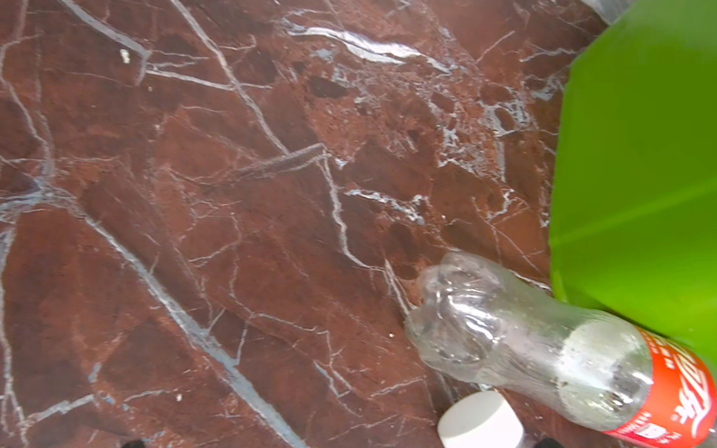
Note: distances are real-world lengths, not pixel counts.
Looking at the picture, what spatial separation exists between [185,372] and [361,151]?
16.1 centimetres

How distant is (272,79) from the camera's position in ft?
0.831

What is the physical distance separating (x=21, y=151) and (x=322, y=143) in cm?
16.0

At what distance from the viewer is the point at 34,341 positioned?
0.555ft

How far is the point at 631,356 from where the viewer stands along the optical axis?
0.210 metres

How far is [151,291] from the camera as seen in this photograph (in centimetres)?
19.2

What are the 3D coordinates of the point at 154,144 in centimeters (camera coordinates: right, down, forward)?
(-11.5, -4.1, 21.5)

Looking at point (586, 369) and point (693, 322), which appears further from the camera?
point (693, 322)

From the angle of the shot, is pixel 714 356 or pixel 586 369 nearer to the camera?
pixel 586 369

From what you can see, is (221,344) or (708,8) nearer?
(221,344)

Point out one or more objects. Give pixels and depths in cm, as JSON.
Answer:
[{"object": "white-capped bottle", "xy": [485, 432], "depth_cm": 18.9}, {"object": "red-labelled bottle", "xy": [567, 361], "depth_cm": 20.5}]

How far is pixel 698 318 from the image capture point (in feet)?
0.737

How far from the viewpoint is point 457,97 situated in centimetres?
30.4

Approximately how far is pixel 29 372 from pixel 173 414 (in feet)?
0.214

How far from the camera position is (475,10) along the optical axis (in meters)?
0.340

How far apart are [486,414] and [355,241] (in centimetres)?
11.2

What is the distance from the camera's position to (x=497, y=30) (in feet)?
1.120

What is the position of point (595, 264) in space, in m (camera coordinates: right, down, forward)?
(0.147, 0.024, 0.248)
